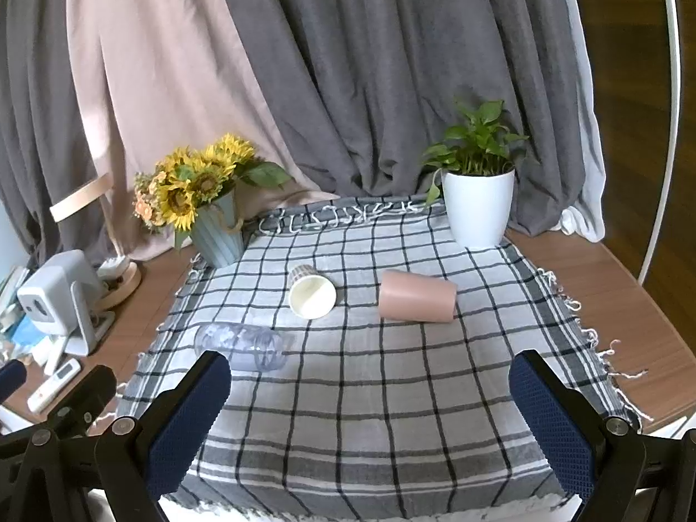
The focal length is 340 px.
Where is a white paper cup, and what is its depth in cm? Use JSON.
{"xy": [313, 293], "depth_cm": 53.3}
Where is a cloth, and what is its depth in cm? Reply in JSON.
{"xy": [380, 418], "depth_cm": 37.1}
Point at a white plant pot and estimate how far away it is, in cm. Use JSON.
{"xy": [479, 203], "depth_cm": 57.8}
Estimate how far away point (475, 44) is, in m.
0.530
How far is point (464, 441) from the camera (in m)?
0.326
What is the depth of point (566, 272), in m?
0.541
